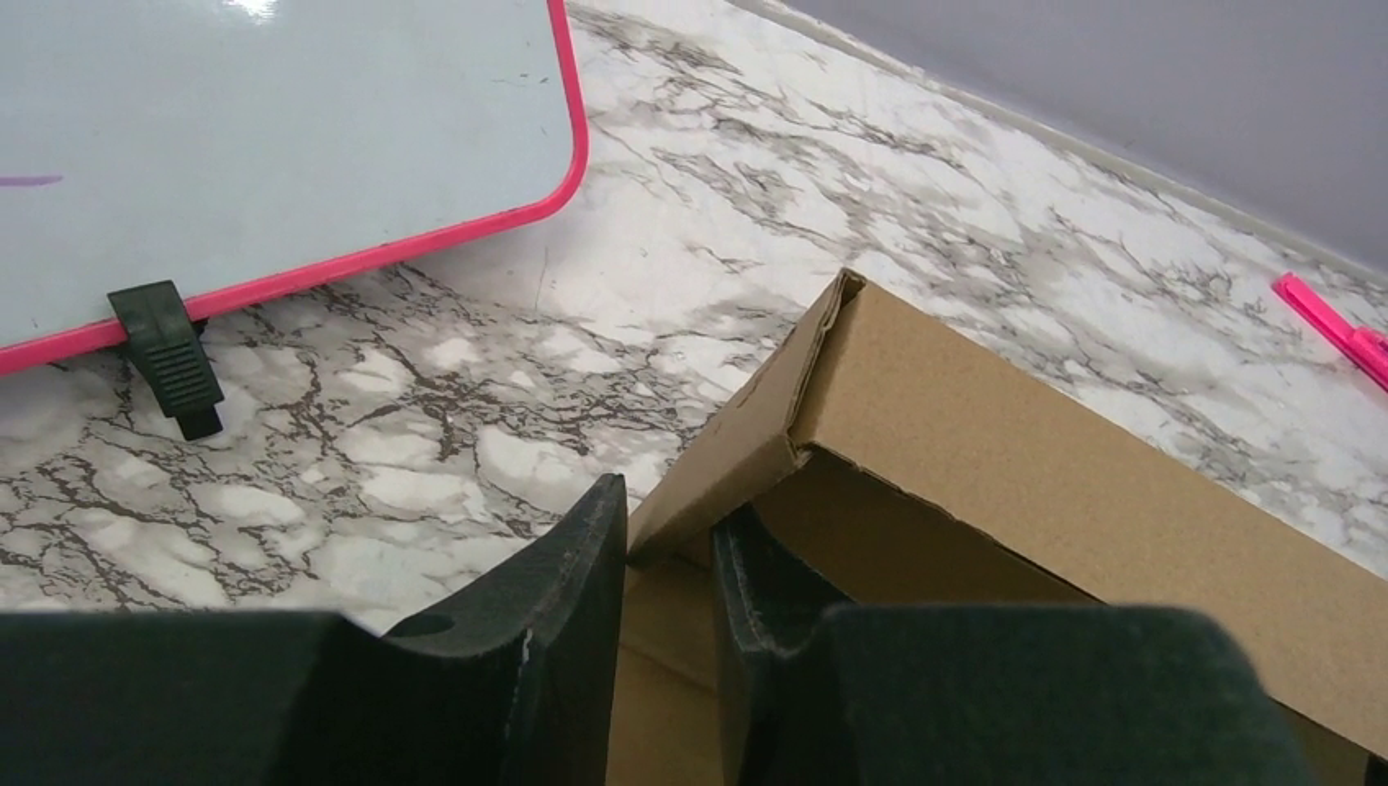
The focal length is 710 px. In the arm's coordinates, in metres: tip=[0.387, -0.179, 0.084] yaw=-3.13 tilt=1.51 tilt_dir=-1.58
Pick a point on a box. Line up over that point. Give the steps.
Box: at (937, 478)
Spot straight below the gripper: (666, 491)
Gap right in the picture ≈ 0.016 m
Gap up in the picture ≈ -0.028 m
Picture right, in the arm's axes = (cos(yaw), sin(yaw)) = (cos(-3.13), sin(-3.13)) = (-1.000, -0.012)
Picture up, in the arm's axes = (-sin(yaw), cos(yaw)) = (0.012, -1.000)
Move = gap right × picture right + gap up × picture up = 0.016 × (-1.000, -0.012) + (-0.028) × (0.012, -1.000) = (-0.016, 0.028) m
Target = tip + move = (0.387, -0.179) + (-0.016, 0.028) = (0.371, -0.151) m
Distance to move = √((-0.016)² + 0.028²) = 0.032 m
Lined up to begin with (within 0.02 m)? 0.032 ≥ 0.02, so no
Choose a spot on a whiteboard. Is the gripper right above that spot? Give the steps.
Whiteboard: at (247, 138)
Spot straight below the gripper: (666, 491)
Gap right in the picture ≈ -0.109 m
Gap up in the picture ≈ 0.085 m
Picture right, in the arm's axes = (cos(yaw), sin(yaw)) = (cos(-3.13), sin(-3.13)) = (-1.000, -0.012)
Picture up, in the arm's axes = (-sin(yaw), cos(yaw)) = (0.012, -1.000)
Move = gap right × picture right + gap up × picture up = -0.109 × (-1.000, -0.012) + 0.085 × (0.012, -1.000) = (0.110, -0.084) m
Target = tip + move = (0.387, -0.179) + (0.110, -0.084) = (0.497, -0.263) m
Distance to move = √(0.110² + (-0.084)²) = 0.138 m
Lined up (within 0.02 m)? 0.138 ≥ 0.02, so no
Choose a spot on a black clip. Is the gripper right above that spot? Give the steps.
Black clip: at (166, 352)
Spot straight below the gripper: (666, 491)
Gap right in the picture ≈ -0.112 m
Gap up in the picture ≈ 0.035 m
Picture right, in the arm's axes = (cos(yaw), sin(yaw)) = (cos(-3.13), sin(-3.13)) = (-1.000, -0.012)
Picture up, in the arm's axes = (-sin(yaw), cos(yaw)) = (0.012, -1.000)
Move = gap right × picture right + gap up × picture up = -0.112 × (-1.000, -0.012) + 0.035 × (0.012, -1.000) = (0.112, -0.034) m
Target = tip + move = (0.387, -0.179) + (0.112, -0.034) = (0.499, -0.213) m
Distance to move = √(0.112² + (-0.034)²) = 0.117 m
Lined up (within 0.02 m)? 0.117 ≥ 0.02, so no
